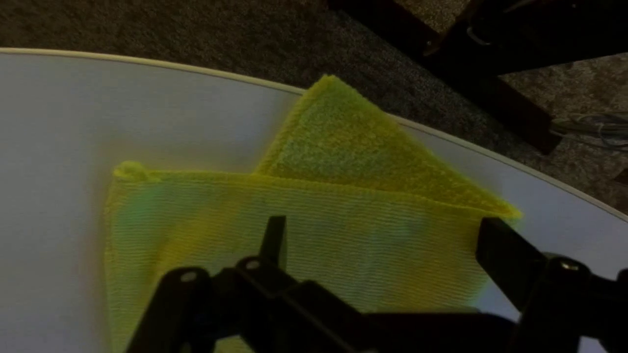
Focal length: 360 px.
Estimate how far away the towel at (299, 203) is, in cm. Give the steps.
Physical size ≈ 18.3 cm
Edge pixels: (107, 230), (469, 180)
Size in pixels = √((469 − 107)² + (230 − 180)²) = 365 px
Depth = focal length × physical size / size in pixels = 360 × 18.3 / 365 = 18.0 cm
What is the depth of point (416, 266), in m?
0.177
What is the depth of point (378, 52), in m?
0.862
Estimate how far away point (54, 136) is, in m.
0.183
